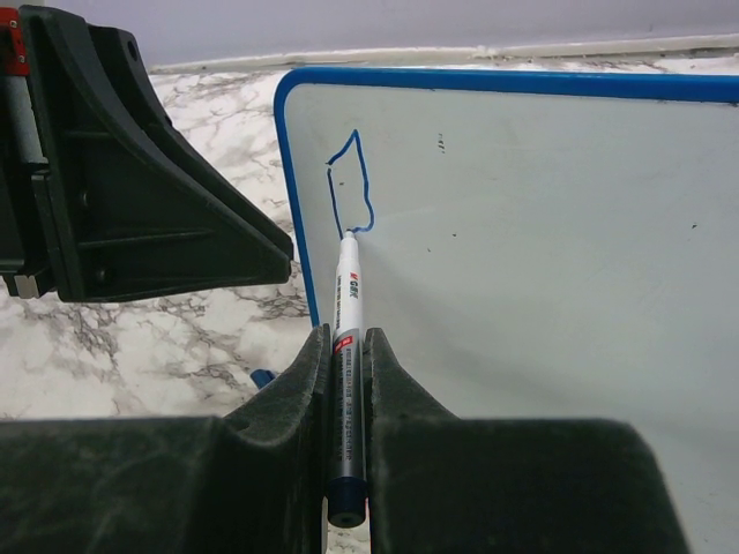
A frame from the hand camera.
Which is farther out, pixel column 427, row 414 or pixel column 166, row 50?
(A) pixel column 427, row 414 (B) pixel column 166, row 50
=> B
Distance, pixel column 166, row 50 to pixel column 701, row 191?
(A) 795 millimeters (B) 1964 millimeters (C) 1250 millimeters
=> A
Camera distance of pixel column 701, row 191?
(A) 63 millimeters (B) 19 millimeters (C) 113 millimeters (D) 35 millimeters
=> C
